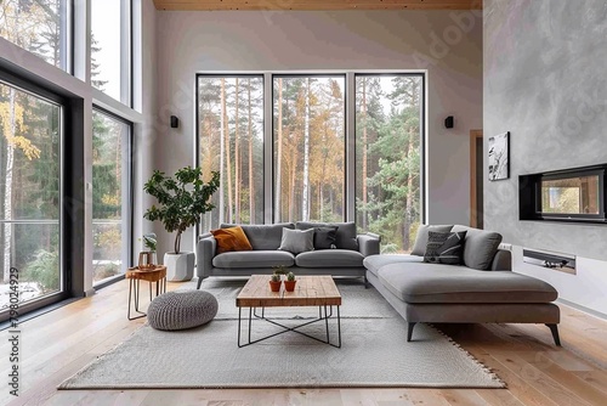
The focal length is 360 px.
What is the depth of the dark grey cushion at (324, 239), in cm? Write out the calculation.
Edge pixels: (313, 238), (336, 238)
Real span ~ 29.3 cm
Span in pixels = 336 - 313 = 23 px
Distance = focal length * real span / span in pixels = 360 * 29.3 / 23 = 458.6 cm
